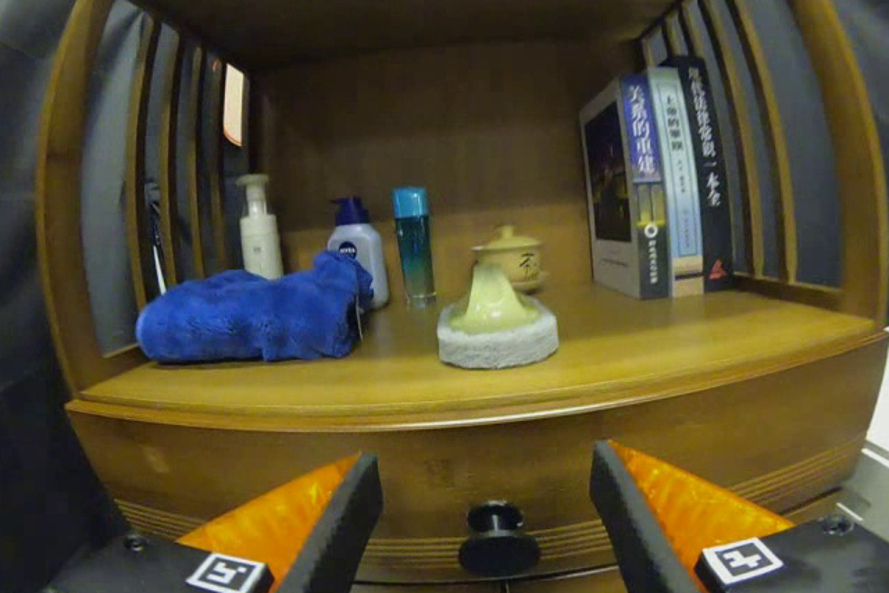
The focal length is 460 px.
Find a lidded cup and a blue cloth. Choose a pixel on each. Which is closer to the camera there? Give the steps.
Lidded cup: pixel (513, 256), depth ≈ 49.5 cm
Blue cloth: pixel (256, 314), depth ≈ 28.4 cm
Comparison: 28.4 < 49.5
Answer: blue cloth
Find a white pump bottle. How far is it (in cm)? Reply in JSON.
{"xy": [259, 231], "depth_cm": 48.7}
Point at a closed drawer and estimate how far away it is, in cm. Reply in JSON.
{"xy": [468, 467], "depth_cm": 21.1}
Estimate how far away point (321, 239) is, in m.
0.580
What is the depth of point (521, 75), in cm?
55.2
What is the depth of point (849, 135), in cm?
22.2
